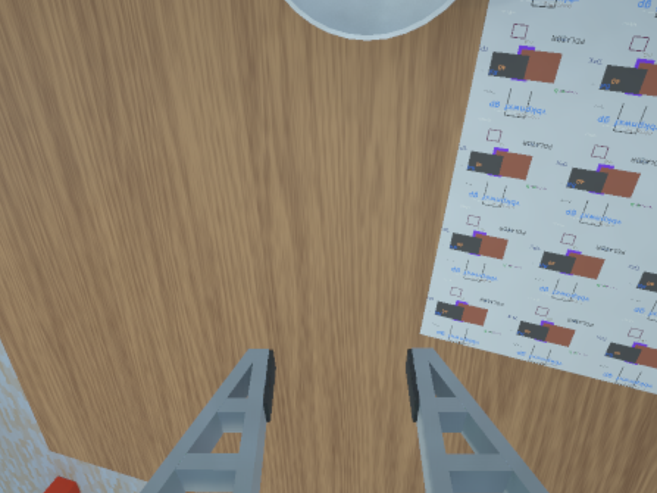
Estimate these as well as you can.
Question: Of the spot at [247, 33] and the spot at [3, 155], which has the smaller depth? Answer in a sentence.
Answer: The spot at [247, 33] sits closer.

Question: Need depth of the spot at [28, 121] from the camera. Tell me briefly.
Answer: Somewhere near 486 mm.

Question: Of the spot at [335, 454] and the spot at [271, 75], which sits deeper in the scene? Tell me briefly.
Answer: The spot at [335, 454].

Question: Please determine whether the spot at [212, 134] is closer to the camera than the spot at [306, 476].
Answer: Yes

